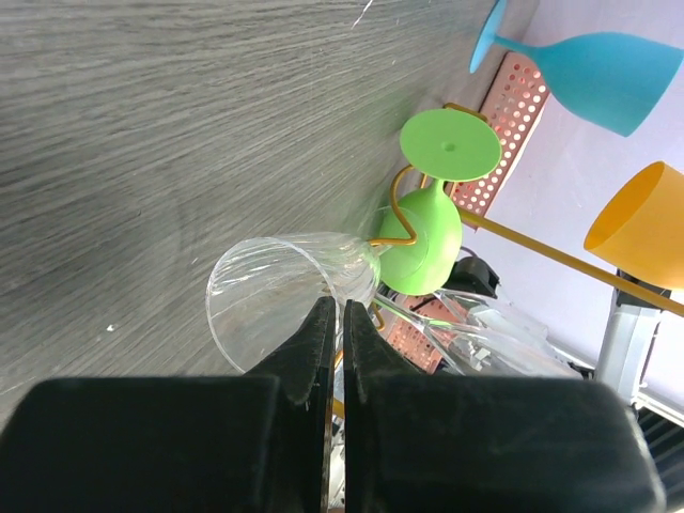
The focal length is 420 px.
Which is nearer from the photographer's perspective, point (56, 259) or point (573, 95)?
point (56, 259)

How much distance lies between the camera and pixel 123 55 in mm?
92

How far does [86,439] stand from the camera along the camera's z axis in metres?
0.03

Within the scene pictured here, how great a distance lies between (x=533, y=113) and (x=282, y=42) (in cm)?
60.1

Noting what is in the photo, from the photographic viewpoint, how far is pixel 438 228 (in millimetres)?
365

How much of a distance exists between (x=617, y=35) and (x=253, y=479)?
48.4 cm

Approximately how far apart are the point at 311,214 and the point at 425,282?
0.673ft

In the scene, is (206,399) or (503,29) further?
(503,29)

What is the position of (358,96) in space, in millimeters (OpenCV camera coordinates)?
(8, -84, 218)

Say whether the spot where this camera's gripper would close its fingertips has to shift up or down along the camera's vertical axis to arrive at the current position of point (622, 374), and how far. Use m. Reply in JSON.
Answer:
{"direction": "down", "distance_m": 0.162}

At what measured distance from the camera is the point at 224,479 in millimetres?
30

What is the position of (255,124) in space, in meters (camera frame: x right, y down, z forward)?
(-0.031, -0.048, 0.149)

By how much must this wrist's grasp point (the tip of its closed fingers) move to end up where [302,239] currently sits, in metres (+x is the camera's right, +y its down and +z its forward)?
(-0.017, -0.026, 0.052)

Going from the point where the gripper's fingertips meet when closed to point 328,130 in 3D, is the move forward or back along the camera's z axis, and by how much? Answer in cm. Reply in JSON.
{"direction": "forward", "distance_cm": 5.5}

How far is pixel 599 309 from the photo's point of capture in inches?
37.81

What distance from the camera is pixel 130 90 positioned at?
0.10m

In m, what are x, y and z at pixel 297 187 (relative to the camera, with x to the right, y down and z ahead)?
(-0.022, -0.034, 0.204)

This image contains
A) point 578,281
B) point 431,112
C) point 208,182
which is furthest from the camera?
point 578,281

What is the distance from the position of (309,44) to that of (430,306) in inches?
22.66

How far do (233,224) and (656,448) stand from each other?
3923 millimetres

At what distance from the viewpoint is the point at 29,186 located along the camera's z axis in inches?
3.45

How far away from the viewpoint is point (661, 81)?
0.35 meters

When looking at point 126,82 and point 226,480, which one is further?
point 126,82

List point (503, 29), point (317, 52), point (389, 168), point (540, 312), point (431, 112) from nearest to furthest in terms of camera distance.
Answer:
point (317, 52) → point (431, 112) → point (389, 168) → point (503, 29) → point (540, 312)

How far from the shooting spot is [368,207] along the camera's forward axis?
34.4 cm

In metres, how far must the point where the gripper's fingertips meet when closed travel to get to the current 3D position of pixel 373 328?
0.04

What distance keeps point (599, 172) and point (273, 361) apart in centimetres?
91.1
